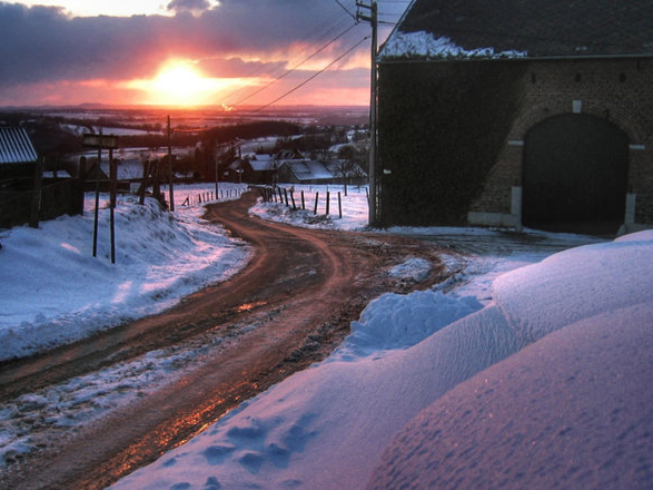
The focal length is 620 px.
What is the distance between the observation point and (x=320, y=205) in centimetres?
3857

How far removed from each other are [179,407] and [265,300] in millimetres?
5557

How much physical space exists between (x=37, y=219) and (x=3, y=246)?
1.65 m

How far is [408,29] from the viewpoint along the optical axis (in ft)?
78.5

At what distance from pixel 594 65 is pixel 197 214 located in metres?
24.8

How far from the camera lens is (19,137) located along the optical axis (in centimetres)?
2630

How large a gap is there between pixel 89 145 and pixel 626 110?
16744 millimetres

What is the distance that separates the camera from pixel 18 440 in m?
5.99

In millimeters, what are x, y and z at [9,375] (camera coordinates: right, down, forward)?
(-4015, 1656, 7872)

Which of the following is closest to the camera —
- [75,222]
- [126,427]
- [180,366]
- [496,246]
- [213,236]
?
[126,427]

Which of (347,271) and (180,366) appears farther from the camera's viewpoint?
(347,271)

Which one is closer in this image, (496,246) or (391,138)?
(496,246)

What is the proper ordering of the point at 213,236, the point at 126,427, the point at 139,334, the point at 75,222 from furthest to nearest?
the point at 213,236, the point at 75,222, the point at 139,334, the point at 126,427

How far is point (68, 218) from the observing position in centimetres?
1480

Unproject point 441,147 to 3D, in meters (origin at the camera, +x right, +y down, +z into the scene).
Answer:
(4.30, -3.66, 23.12)

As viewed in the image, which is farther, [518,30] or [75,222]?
[518,30]

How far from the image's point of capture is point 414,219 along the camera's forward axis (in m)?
24.1

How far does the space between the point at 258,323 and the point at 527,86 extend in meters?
15.5

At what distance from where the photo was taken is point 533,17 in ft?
73.7

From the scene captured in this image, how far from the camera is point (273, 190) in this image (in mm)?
50908

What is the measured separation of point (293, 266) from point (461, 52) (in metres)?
11.2

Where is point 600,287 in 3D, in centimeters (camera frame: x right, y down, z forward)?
(284, 44, 636)

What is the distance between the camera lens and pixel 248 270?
16.0 meters
